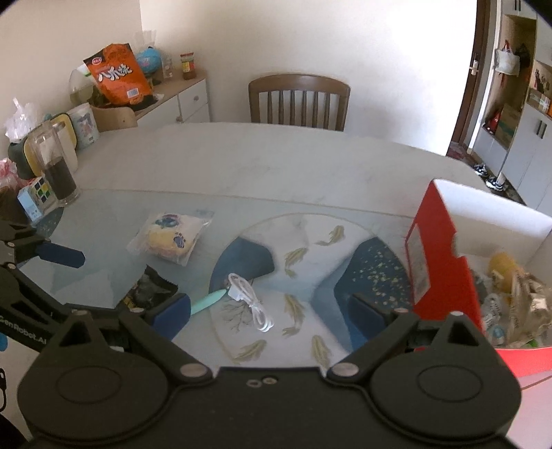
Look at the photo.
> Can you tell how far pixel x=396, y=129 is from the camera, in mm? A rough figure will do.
Approximately 1121 millimeters.
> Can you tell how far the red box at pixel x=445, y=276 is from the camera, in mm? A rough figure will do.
Approximately 202 millimeters.
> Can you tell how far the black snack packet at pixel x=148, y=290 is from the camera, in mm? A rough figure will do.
Approximately 250 millimeters.
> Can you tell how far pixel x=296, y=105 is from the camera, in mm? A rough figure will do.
Approximately 1106 millimeters.
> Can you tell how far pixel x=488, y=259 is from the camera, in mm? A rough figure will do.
Approximately 304 millimeters.
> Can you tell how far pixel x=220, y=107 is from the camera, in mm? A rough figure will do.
Approximately 1212 millimeters.
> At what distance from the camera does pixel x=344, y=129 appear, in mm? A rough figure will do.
It's about 1125 millimeters away.
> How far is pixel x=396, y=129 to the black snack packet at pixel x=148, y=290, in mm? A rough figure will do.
approx 1312 millimeters
